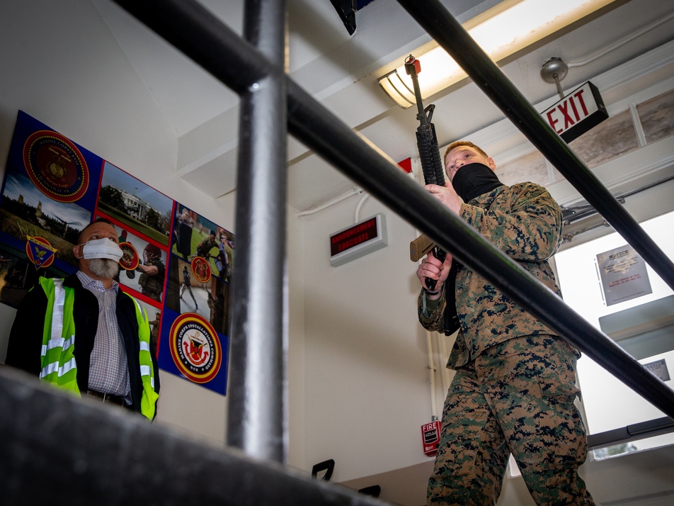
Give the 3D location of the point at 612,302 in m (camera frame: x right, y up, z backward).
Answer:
(1.15, -0.21, -2.89)

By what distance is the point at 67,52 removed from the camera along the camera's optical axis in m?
3.06

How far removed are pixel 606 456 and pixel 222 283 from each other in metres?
1.96

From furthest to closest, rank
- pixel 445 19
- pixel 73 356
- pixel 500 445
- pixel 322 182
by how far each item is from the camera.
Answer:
pixel 322 182 → pixel 73 356 → pixel 500 445 → pixel 445 19

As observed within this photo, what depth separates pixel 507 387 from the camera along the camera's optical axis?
1666 mm

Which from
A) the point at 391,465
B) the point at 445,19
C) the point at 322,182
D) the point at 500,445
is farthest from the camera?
the point at 322,182

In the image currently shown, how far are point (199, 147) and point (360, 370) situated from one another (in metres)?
1.39

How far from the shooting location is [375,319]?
11.8 ft

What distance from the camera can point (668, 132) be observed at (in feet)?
10.1

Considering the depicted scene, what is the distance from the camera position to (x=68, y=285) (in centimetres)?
262

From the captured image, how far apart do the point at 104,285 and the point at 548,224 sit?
1.81m

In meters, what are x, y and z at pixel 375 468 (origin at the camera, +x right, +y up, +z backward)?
(0.18, -1.00, -3.23)

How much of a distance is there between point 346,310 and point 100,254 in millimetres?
1401

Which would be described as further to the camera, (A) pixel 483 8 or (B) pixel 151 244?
(B) pixel 151 244

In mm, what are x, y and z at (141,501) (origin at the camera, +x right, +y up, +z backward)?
(-63, -80, -223)

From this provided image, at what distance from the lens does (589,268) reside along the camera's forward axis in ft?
9.98

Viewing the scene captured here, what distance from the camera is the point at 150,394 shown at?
264 centimetres

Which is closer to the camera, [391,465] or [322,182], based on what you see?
[391,465]

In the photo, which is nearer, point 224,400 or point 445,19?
point 445,19

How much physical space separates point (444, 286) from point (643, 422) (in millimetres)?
1128

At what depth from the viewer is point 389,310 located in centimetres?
355

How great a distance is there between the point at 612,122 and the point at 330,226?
5.29 ft

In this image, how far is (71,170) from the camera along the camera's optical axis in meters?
2.94
